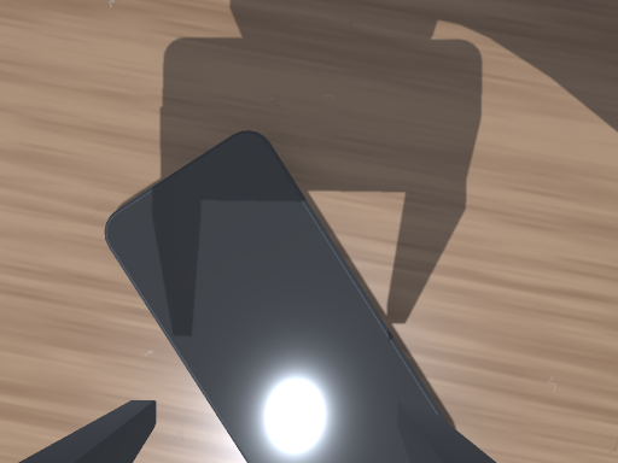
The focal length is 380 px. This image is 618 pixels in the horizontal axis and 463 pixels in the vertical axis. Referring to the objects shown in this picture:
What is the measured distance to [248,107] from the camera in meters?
0.16

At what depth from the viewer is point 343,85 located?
15.5 centimetres

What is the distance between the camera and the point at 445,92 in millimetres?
154

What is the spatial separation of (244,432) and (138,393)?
0.05 m

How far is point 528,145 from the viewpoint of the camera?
0.15 m

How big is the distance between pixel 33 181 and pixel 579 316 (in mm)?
233

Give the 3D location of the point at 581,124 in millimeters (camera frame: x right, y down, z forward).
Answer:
(110, -43, 153)

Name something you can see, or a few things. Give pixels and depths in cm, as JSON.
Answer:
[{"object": "phone", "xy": [266, 310], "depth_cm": 14.9}]

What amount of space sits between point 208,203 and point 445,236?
0.10 m

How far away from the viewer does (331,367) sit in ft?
0.49

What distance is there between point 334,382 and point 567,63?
6.24 inches

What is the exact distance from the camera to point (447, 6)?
0.15m

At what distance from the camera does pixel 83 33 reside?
0.513ft

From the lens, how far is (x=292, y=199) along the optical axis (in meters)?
0.15

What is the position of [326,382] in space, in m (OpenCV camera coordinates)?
(0.007, 0.060, 0.149)
